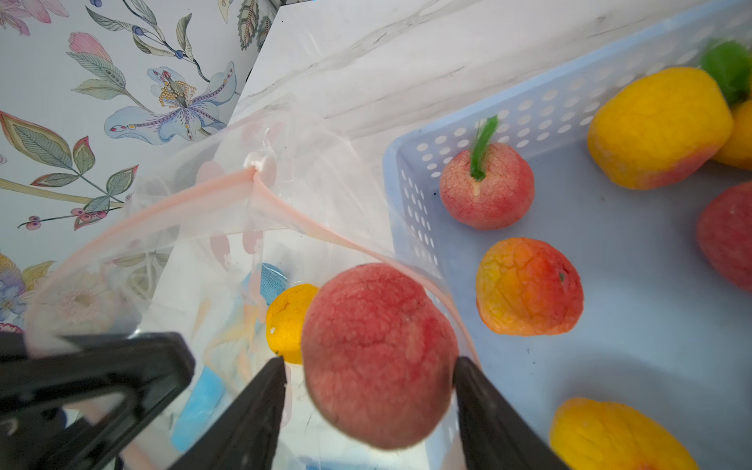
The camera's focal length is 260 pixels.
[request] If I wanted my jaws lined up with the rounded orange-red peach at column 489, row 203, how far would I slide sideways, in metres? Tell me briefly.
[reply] 0.085 m right, approximately.
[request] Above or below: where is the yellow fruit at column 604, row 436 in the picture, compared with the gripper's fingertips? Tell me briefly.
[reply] The yellow fruit at column 604, row 436 appears below the gripper's fingertips in the picture.
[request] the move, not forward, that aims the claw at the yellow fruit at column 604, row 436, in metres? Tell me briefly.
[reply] About 0.122 m right and 0.064 m down.
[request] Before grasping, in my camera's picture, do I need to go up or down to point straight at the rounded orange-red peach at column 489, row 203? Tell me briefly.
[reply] Up, in the image.
